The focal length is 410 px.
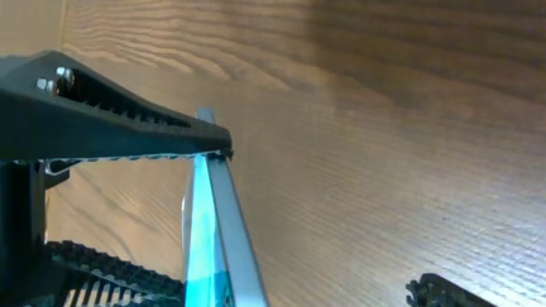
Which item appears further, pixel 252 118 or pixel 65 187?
pixel 65 187

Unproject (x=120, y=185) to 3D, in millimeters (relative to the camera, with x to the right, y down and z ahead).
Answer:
(-202, 42, 522)

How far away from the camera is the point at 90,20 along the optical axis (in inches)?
24.18

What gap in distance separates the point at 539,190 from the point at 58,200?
0.73 m

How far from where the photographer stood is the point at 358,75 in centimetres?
27.5

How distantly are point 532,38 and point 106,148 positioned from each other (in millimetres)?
199

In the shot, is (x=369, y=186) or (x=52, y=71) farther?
(x=369, y=186)

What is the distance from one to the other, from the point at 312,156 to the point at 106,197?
0.37 m

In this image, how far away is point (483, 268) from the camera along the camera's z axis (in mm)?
219

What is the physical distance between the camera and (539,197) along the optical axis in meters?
0.20

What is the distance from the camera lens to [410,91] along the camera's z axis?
0.25 m

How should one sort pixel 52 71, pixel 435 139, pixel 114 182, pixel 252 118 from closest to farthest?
1. pixel 52 71
2. pixel 435 139
3. pixel 252 118
4. pixel 114 182

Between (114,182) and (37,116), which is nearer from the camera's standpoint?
(37,116)

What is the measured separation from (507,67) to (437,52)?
0.118 ft

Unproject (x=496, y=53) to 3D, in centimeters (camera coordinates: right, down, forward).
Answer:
(10.9, -4.9, 22.0)

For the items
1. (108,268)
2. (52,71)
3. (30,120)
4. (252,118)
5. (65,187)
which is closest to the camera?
(30,120)

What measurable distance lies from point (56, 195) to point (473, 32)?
2.362ft

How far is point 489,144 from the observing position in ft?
0.72

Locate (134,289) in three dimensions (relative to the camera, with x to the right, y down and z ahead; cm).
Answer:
(-5.9, 5.8, 16.5)

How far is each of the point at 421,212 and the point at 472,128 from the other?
0.05m

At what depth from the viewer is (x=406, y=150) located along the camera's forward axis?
250 mm

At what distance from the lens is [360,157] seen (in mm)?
271

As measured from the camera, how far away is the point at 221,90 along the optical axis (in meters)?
0.37
